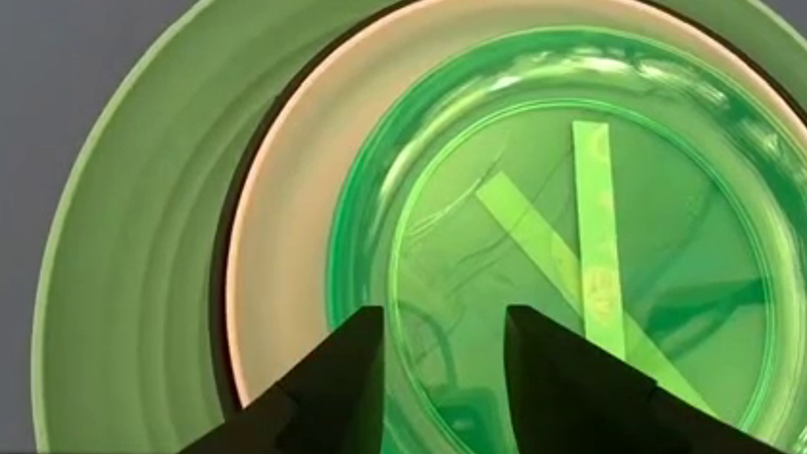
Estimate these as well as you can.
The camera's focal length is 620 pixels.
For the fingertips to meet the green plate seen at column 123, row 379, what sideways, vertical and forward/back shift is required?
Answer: Left: 8.2 cm, down: 4.4 cm, forward: 4.8 cm
